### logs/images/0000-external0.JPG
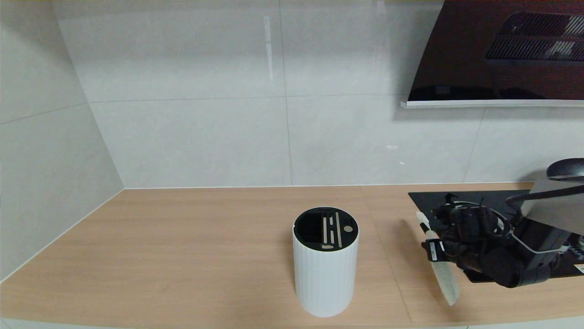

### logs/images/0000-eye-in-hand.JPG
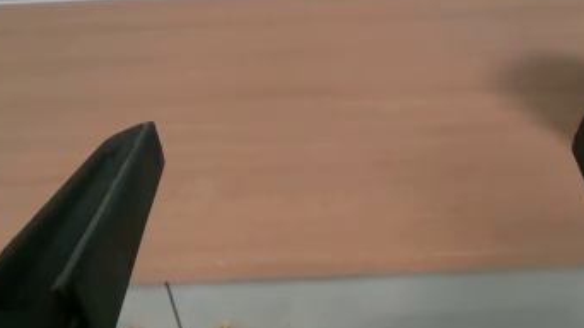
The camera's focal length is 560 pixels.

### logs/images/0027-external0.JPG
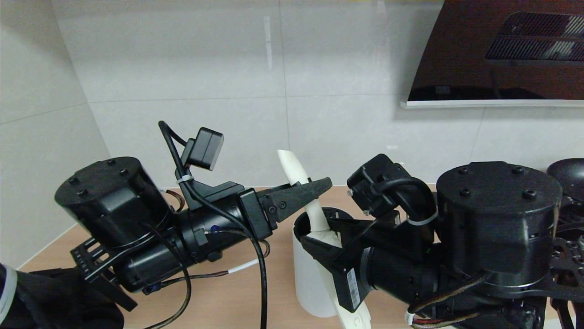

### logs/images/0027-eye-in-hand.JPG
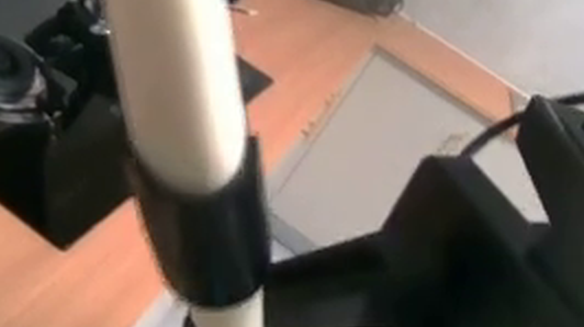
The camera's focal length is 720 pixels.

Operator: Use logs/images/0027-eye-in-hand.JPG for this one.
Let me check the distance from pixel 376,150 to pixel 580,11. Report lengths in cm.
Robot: ~59.3 centimetres
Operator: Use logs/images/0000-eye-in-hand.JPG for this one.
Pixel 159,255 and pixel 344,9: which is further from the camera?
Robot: Farther: pixel 344,9
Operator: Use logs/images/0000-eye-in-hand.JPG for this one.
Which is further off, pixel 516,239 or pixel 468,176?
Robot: Pixel 468,176 is further.
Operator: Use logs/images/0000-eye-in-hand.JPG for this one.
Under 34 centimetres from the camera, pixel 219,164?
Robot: no
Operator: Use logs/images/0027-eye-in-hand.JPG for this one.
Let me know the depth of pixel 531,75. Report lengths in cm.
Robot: That's 185.6 centimetres.
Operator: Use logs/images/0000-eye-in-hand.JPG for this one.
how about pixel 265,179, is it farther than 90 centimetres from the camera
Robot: no
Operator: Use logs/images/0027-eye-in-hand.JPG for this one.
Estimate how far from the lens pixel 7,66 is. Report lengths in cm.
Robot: Approximately 68.5 centimetres.
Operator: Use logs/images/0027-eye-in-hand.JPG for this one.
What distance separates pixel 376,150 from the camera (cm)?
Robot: 167.0 centimetres.
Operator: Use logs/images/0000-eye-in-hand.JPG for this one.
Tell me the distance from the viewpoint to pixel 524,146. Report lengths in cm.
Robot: Roughly 51.8 centimetres from the viewpoint.
